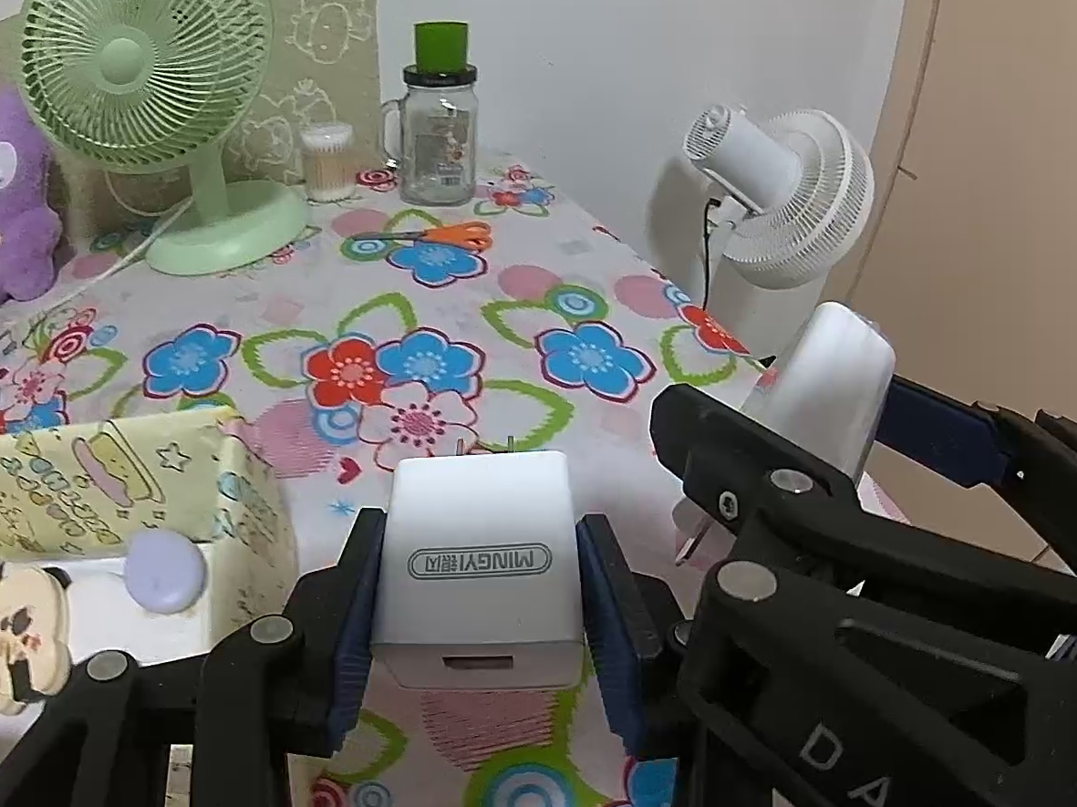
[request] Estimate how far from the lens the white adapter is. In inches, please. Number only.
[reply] 3.7
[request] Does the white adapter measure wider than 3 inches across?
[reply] no
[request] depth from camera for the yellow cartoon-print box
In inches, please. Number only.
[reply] 7.9
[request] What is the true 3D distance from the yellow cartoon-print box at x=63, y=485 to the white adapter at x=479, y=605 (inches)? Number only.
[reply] 8.5
